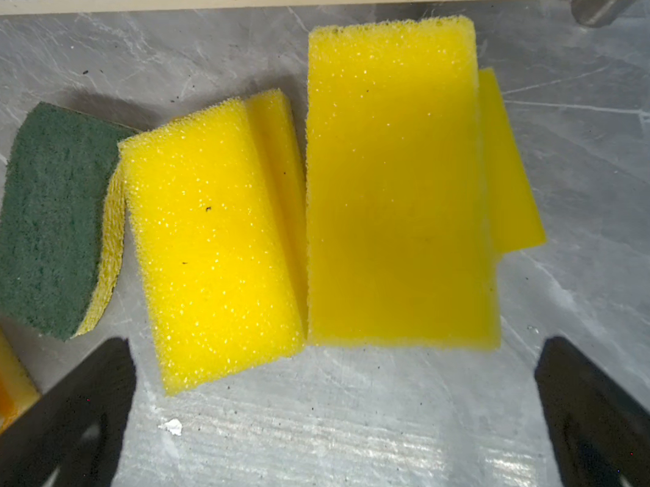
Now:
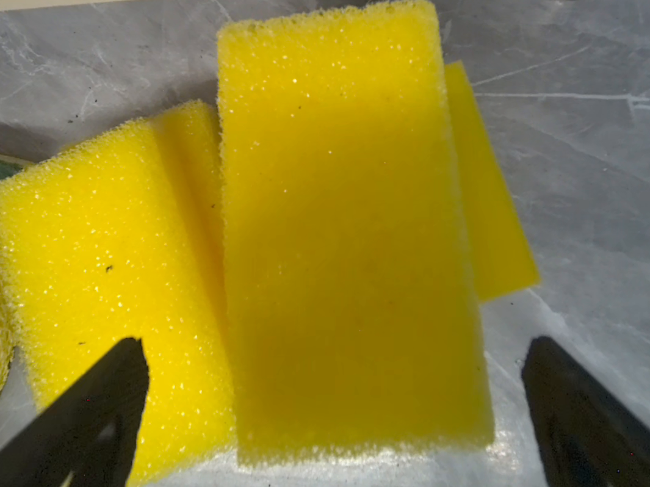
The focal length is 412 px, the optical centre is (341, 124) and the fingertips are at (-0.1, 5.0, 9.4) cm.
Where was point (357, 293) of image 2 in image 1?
[403, 225]
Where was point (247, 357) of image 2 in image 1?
[318, 268]
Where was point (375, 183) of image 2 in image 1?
[421, 148]
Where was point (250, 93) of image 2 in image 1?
[331, 78]
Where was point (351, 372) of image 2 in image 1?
[395, 283]
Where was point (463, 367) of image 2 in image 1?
[478, 289]
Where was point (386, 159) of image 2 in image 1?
[431, 130]
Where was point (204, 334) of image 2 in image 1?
[276, 265]
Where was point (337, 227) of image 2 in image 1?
[391, 176]
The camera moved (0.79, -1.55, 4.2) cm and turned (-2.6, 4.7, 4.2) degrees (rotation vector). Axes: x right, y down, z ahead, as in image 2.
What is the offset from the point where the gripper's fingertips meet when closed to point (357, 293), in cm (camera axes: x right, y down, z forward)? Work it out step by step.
Same point in image 1: (403, 225)
Lens distortion: small
Without the rotation = (403, 225) rotated by (2.6, -4.7, -4.2) degrees = (375, 201)
Shift in y = 201 - 293 = -92 px
Pixels from centre = 201 - 124 = 77 px
Depth = (focal length × move down - pixels from centre × move ahead) / shift = (412 × (-1.55) - 77 × 4.2) / (-92) = (-638.6 - 323.4) / (-92) = -962 / (-92) = 10.5 cm
Right of the camera ≈ 0.4 cm
Down from the camera ≈ 4.0 cm
From the fingertips = (right, down, depth) - fingertips = (0.4, 4.0, 10.5) - (-0.1, 5.0, 9.4) = (0.5, -1.0, 1.1) cm
Between the fingers? maybe
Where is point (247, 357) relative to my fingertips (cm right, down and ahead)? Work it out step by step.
Same point in image 1: (318, 268)
Lens distortion: small
Without the rotation = (318, 268) rotated by (2.6, -4.7, -4.2) degrees = (294, 251)
Shift in y = 251 - 357 = -106 px
Pixels from centre = 251 - 124 = 127 px
Depth = (focal length × move down - pixels from centre × move ahead) / shift = (412 × (-1.55) - 127 × 4.2) / (-106) = (-638.6 - 533.4) / (-106) = -1172 / (-106) = 11.1 cm
Right of the camera ≈ -2.5 cm
Down from the camera ≈ 5.9 cm
From the fingertips = (right, down, depth) - fingertips = (-2.5, 5.9, 11.1) - (-0.1, 5.0, 9.4) = (-2.4, 0.9, 1.7) cm
Between the fingers? maybe
